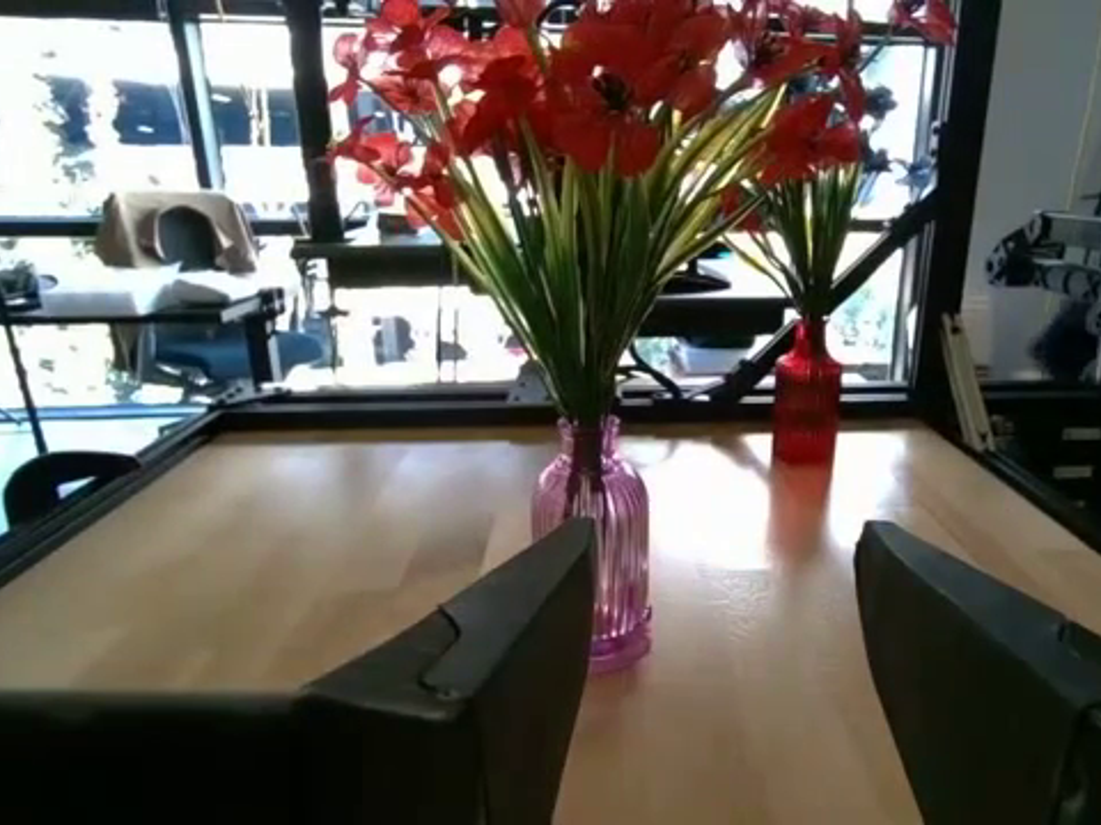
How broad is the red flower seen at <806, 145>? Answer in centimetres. 3.5
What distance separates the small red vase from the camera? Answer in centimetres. 67.8
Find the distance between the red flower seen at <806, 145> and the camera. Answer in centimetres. 28.3
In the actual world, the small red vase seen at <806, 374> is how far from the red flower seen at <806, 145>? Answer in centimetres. 40.7
